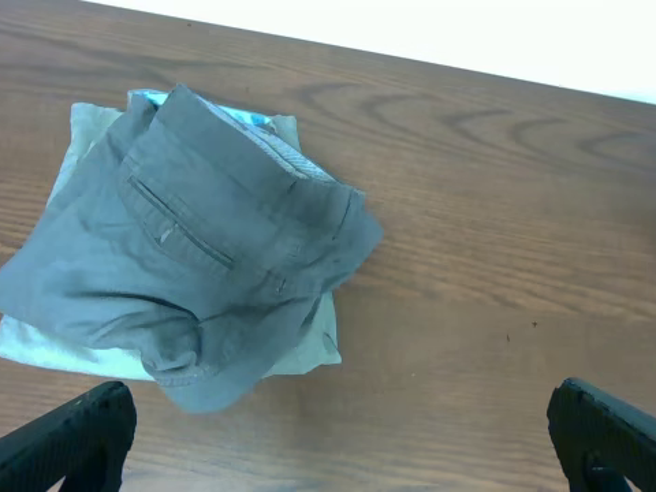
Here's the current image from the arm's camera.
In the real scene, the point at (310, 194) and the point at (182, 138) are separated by 128 mm, point to point.
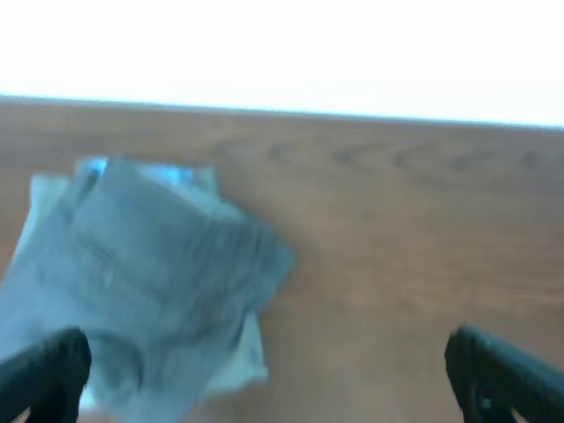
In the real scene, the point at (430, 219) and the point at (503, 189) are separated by 155 mm, point to point.
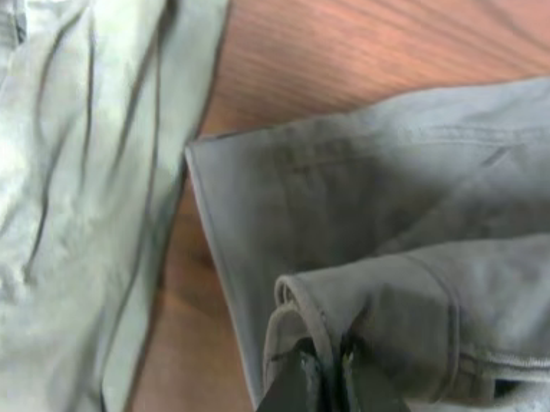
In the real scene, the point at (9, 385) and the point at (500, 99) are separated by 286 mm, point to point.
